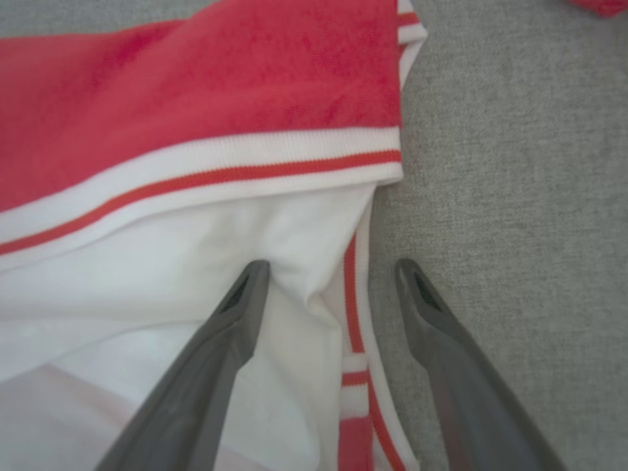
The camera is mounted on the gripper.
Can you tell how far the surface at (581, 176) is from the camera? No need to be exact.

9cm

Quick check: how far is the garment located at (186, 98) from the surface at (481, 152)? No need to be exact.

9cm

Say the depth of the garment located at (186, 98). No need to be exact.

9cm

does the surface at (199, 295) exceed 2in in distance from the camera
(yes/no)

yes

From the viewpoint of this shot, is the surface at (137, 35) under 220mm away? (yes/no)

yes

